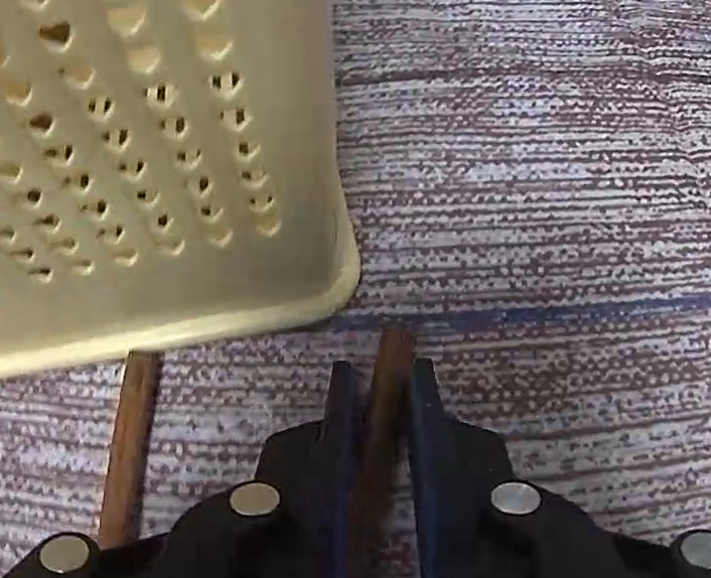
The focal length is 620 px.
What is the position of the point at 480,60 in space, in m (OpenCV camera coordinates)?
(0.037, -0.067, 0.173)

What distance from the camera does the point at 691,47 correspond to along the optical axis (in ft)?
0.567

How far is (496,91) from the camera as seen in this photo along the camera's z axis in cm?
16.7

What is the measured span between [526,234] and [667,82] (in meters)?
0.077

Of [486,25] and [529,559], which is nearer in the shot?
[529,559]

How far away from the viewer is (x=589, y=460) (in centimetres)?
12.2

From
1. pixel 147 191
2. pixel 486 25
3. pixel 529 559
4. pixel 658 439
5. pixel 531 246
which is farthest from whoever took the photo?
pixel 486 25

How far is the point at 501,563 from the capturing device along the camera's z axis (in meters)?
0.071

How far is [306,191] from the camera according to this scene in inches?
4.03

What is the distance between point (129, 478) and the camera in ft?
0.401

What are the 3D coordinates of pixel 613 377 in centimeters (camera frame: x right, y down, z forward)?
(5.7, 2.1, 13.0)

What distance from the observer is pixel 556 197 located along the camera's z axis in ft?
0.499

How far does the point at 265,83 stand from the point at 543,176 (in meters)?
0.099

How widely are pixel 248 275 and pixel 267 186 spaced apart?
0.094ft

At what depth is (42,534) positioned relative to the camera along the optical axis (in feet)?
0.392

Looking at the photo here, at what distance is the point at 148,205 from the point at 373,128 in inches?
3.36

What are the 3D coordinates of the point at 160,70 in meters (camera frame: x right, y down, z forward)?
(-0.024, -0.026, 0.070)

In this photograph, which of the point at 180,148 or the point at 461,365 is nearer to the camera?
the point at 180,148

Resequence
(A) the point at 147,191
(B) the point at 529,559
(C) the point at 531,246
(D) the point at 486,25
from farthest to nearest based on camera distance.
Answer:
(D) the point at 486,25 → (C) the point at 531,246 → (A) the point at 147,191 → (B) the point at 529,559

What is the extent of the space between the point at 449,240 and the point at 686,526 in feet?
0.286

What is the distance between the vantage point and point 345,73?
6.91 inches

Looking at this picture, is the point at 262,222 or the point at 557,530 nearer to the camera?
the point at 557,530

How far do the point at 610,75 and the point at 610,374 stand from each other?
0.095 m
